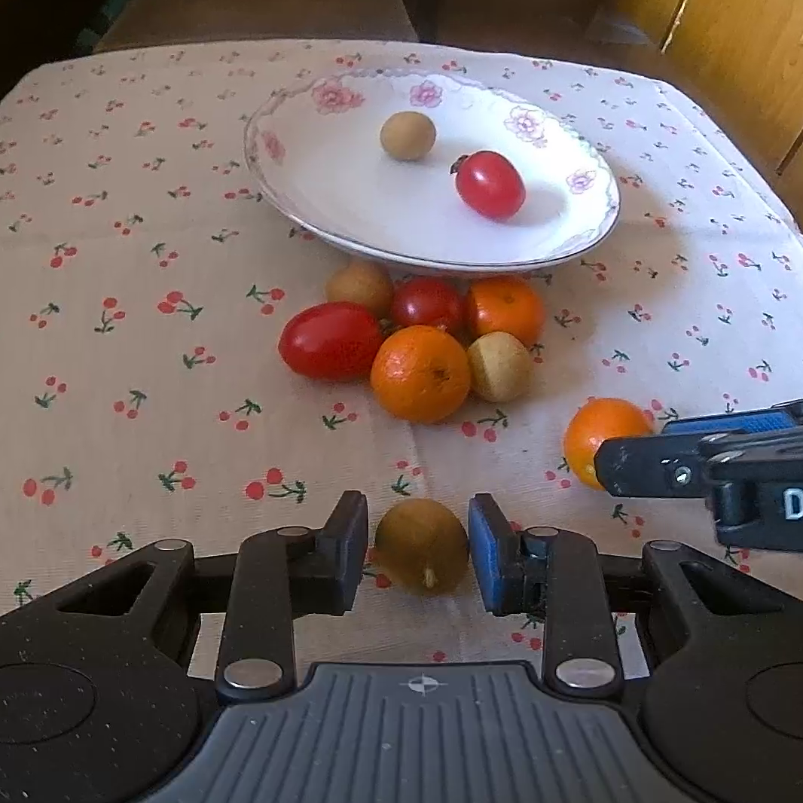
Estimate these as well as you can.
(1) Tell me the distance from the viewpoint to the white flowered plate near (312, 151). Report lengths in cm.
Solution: 27.2 centimetres or so.
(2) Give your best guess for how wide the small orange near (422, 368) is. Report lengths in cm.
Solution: 3.3 centimetres
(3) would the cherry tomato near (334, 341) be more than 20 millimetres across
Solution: yes
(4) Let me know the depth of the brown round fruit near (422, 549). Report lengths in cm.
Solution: 14.2 centimetres, roughly.
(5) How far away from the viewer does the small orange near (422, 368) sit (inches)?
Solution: Roughly 7.3 inches from the viewpoint.
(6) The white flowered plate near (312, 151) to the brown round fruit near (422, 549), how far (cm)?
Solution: Around 21.5 centimetres, point to point.
